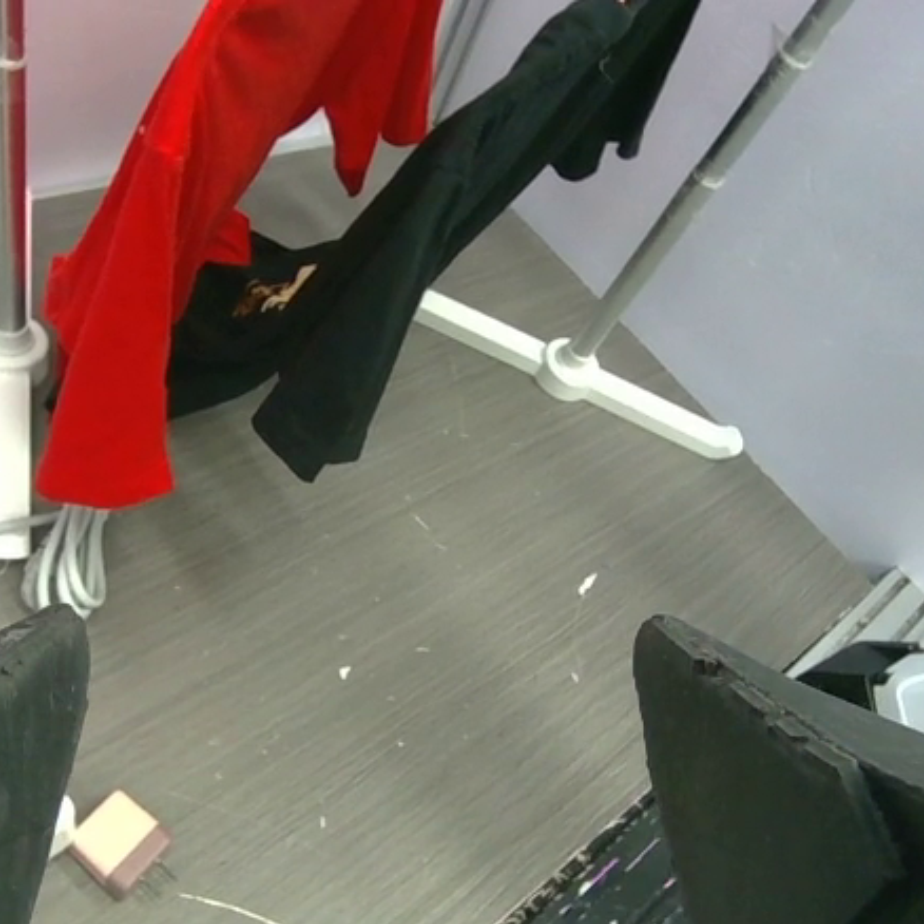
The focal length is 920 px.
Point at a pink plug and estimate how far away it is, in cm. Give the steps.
Pixel: (119, 840)
Endpoints: (87, 817), (146, 868)
Size in pixels = √((146 - 87)² + (868 - 817)²) = 78 px
True size ≈ 4.4 cm
Distance = focal length · true size / size in pixels = 920 · 4.4 / 78 = 51.9 cm
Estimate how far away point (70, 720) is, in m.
0.140
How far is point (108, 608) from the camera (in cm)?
61.4
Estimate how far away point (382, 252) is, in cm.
44.2
